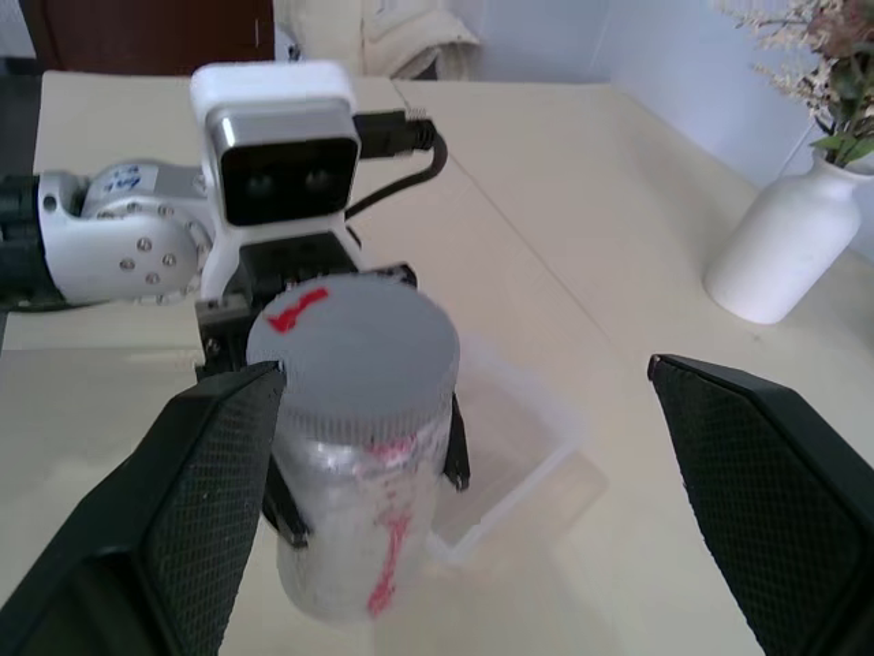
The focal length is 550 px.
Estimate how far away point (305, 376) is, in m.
0.119
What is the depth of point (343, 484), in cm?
12.5
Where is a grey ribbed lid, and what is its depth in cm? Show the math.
Location: (369, 351)
Opposite edges: (247, 360), (458, 360)
Size in pixels = 458 - 247 = 211 px
Real size: about 4.8 cm
Distance from the camera = focal length * real size / size in pixels = 550 * 4.8 / 211 = 12.5 cm
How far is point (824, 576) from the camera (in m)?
0.061
